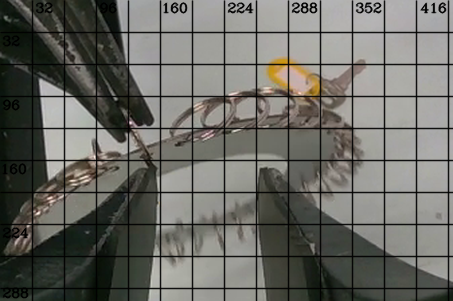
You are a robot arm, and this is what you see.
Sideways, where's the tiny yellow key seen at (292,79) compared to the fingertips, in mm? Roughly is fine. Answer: 63 millimeters right
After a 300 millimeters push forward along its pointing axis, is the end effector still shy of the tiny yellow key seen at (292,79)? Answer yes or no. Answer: no
